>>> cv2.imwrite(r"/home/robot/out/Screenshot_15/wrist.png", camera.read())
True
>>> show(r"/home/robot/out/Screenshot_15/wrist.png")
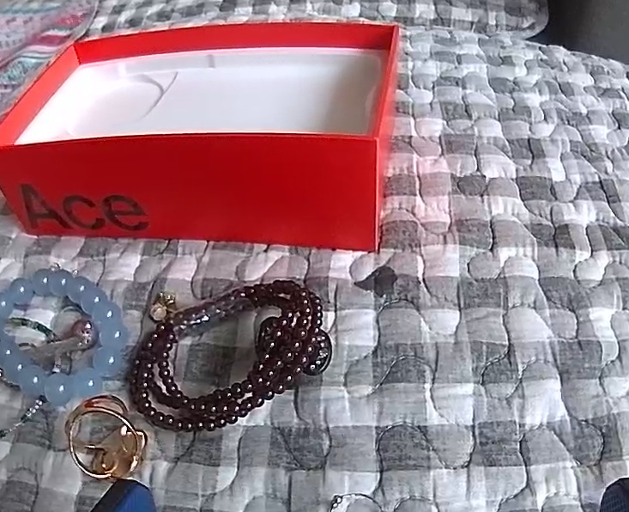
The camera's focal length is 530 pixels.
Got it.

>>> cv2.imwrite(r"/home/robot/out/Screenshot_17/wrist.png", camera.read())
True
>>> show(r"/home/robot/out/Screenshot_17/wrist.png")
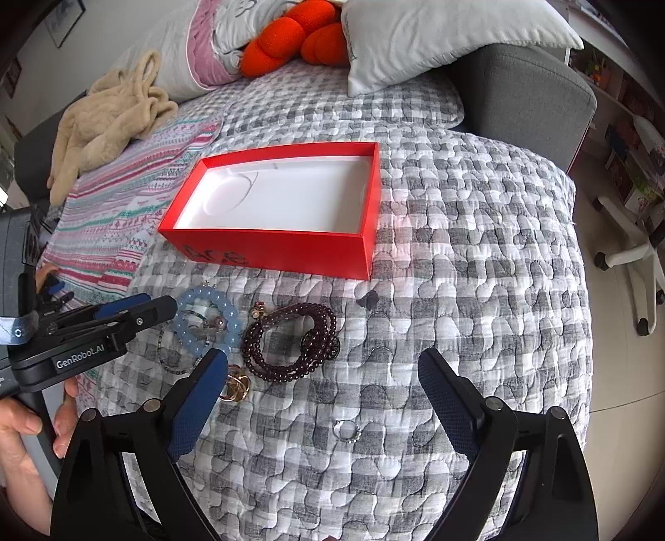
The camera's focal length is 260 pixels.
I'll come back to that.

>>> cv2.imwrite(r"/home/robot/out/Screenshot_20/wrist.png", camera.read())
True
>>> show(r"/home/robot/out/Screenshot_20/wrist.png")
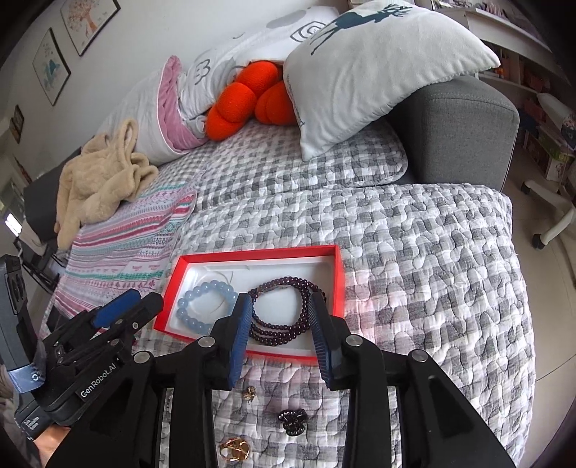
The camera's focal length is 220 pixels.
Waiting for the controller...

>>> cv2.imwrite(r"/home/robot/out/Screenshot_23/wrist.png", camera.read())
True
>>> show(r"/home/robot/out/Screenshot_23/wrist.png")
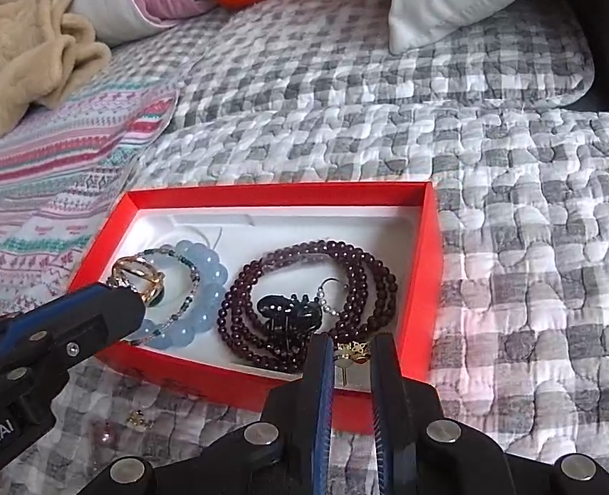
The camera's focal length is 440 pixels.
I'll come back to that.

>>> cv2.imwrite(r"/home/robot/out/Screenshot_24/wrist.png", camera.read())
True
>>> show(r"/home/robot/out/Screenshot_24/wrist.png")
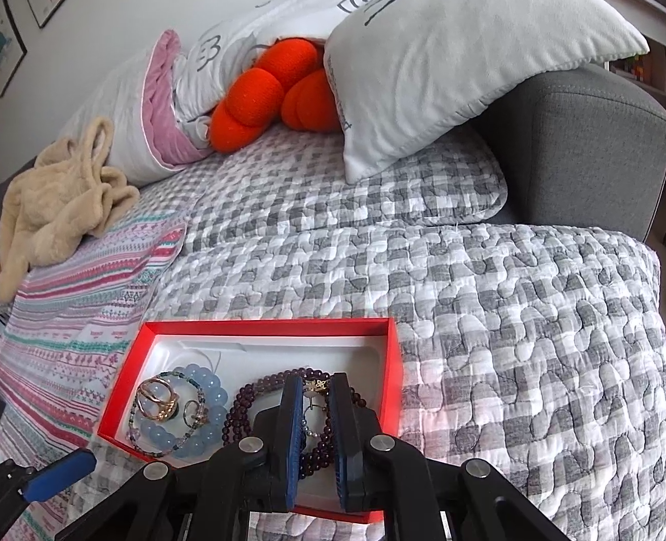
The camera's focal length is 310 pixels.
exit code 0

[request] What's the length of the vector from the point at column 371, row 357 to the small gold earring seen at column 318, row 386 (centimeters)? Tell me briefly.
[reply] About 3.0 centimetres apart.
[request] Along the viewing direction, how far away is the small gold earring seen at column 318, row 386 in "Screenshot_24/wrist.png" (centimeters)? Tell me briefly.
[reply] I'd estimate 14.7 centimetres.
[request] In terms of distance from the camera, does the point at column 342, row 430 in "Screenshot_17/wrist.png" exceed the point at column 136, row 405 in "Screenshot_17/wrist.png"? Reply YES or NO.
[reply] NO.
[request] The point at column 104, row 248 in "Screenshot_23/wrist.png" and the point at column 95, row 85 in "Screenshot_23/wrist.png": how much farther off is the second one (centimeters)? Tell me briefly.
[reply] Something like 46.4 centimetres.
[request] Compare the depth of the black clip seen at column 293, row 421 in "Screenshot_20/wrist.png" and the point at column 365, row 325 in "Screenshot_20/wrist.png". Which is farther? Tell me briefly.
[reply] The point at column 365, row 325 in "Screenshot_20/wrist.png" is deeper.
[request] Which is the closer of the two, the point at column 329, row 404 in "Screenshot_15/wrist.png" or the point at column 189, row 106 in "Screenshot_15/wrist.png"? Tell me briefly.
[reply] The point at column 329, row 404 in "Screenshot_15/wrist.png" sits closer.
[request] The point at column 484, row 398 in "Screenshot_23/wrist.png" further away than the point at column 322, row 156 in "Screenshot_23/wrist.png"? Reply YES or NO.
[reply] NO.
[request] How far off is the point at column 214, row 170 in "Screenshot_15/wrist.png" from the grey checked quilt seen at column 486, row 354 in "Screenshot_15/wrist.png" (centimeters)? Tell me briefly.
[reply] Somewhere around 12.1 centimetres.
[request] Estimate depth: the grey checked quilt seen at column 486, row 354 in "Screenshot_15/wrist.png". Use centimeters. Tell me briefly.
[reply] Looks like 18.0 centimetres.
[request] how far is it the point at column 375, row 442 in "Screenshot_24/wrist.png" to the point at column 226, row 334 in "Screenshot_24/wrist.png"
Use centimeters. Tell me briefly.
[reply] About 13.5 centimetres.
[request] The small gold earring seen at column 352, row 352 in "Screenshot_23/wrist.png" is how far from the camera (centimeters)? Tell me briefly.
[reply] The camera is 16.1 centimetres from the small gold earring seen at column 352, row 352 in "Screenshot_23/wrist.png".
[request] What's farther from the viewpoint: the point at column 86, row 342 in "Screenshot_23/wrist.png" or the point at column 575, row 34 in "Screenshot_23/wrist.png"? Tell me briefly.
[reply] Farther: the point at column 575, row 34 in "Screenshot_23/wrist.png"
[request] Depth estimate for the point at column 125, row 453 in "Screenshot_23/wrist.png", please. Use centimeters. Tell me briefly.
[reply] Somewhere near 20.4 centimetres.
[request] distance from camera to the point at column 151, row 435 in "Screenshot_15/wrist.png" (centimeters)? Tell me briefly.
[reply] That's 17.3 centimetres.
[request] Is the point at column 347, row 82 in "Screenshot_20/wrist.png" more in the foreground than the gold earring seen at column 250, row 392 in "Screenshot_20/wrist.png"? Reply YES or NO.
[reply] NO.
